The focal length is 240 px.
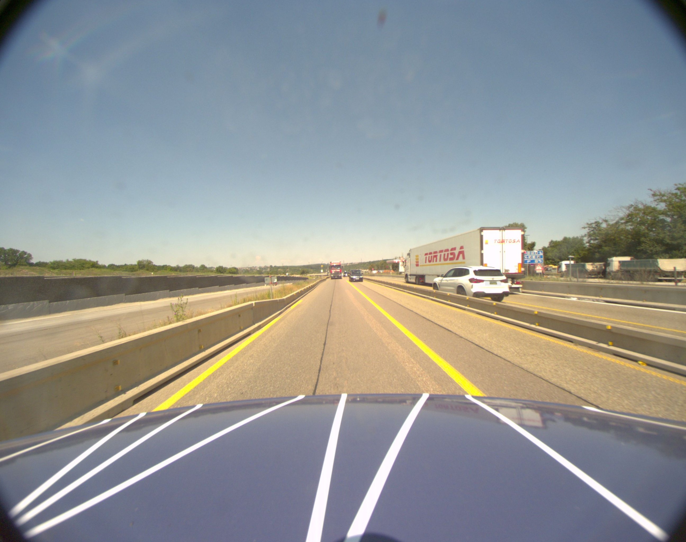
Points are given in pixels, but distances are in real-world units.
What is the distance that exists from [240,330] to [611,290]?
1458cm

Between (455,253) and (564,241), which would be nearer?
(455,253)

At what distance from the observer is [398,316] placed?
347 inches

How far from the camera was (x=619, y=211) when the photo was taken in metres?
43.9

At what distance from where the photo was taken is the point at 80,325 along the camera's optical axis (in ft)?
61.5

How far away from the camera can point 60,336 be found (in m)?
15.0

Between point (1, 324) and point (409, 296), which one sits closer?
point (409, 296)

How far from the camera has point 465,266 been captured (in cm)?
1594

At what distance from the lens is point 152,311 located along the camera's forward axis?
25429mm

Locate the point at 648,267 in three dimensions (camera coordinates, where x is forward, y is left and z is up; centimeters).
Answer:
(3133, -3948, 76)

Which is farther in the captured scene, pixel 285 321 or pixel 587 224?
pixel 587 224

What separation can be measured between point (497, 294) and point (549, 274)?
45.7m

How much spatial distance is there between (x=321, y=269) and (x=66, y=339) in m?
34.1

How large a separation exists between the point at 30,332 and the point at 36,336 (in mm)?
2911

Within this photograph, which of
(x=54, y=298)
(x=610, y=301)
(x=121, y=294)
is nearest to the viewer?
(x=610, y=301)

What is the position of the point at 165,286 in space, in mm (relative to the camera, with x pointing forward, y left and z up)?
(48362, 35929, -2609)

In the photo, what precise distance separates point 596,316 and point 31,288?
48716mm

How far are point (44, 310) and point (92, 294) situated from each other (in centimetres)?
601

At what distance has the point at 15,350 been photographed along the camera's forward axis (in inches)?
477

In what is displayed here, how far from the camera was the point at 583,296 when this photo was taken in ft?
37.6

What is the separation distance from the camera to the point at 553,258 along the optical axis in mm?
69711

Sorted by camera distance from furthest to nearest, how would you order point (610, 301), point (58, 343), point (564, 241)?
1. point (564, 241)
2. point (58, 343)
3. point (610, 301)

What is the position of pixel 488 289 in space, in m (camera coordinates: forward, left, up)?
(9.15, -5.49, -0.61)
